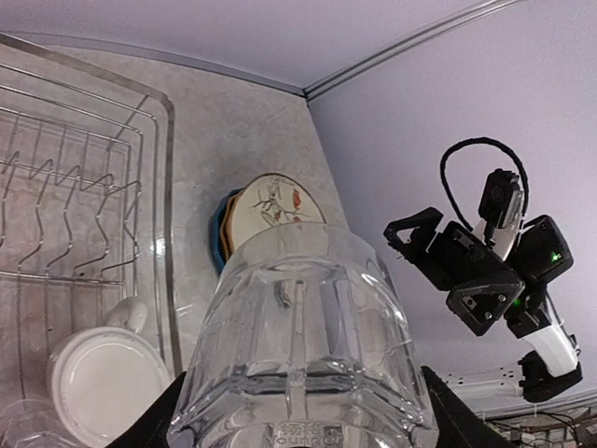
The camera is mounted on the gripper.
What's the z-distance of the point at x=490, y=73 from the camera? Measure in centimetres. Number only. 61.9
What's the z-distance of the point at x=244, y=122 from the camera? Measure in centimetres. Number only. 60.3
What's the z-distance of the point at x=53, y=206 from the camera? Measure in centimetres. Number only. 29.0
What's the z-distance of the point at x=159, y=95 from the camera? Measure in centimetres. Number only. 45.0
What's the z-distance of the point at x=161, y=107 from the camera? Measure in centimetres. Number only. 45.1
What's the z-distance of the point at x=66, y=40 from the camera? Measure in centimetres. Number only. 33.7
